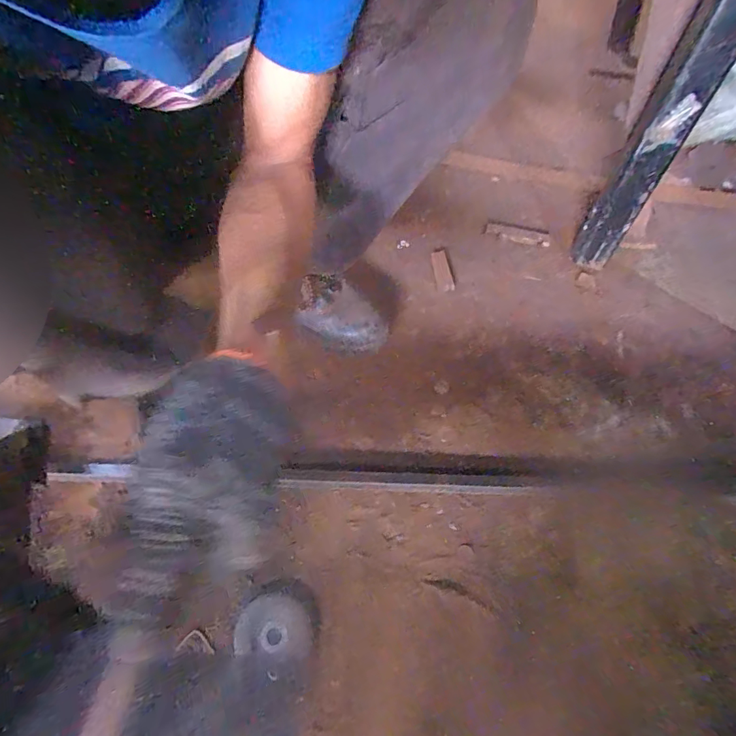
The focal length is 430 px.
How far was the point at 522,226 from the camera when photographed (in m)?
0.727

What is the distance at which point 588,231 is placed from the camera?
64.5 centimetres

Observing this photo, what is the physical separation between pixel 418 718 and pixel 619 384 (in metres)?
0.478

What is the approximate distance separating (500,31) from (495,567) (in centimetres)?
50.1

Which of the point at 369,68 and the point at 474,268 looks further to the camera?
the point at 474,268

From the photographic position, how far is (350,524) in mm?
509

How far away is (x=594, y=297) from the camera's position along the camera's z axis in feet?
2.147

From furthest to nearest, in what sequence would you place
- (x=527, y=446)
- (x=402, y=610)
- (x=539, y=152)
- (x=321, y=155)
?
1. (x=539, y=152)
2. (x=527, y=446)
3. (x=402, y=610)
4. (x=321, y=155)

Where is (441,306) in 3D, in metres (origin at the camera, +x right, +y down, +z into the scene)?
(0.114, -0.096, 0.662)

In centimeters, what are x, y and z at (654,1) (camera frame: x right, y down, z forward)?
(52.4, -66.9, 77.7)

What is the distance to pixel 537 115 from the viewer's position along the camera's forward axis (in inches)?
33.93

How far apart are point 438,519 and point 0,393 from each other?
0.594 metres

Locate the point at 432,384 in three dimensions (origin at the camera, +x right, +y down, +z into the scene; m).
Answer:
(0.091, 0.023, 0.599)

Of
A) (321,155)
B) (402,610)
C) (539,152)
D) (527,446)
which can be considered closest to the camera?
(321,155)

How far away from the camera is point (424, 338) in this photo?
0.635 m

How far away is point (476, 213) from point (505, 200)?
65 mm

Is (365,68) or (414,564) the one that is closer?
(365,68)

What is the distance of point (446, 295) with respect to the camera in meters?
0.666

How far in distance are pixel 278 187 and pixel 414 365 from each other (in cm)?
34.8

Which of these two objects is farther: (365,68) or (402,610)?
(402,610)

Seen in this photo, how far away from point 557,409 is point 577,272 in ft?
0.793

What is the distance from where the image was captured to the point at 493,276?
2.262 ft

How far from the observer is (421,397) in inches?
23.07
